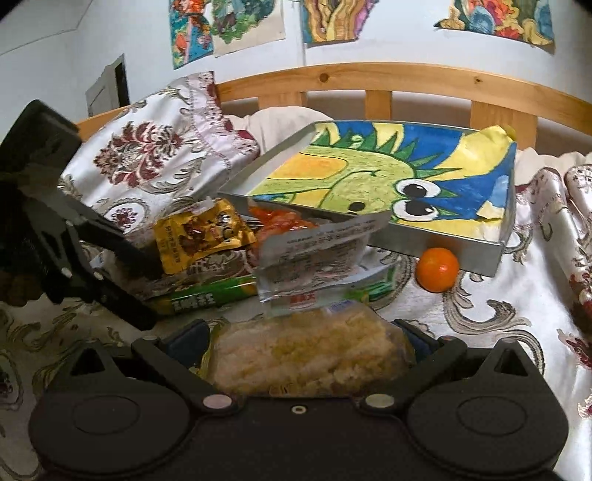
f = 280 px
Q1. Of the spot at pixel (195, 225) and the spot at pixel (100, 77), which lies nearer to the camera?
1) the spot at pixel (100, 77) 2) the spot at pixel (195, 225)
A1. 2)

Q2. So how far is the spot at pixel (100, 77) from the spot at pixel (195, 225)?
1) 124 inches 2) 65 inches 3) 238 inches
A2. 2)

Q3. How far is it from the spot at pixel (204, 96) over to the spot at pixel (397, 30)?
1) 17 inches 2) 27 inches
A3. 1)

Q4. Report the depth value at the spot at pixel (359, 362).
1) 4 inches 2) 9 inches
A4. 1)

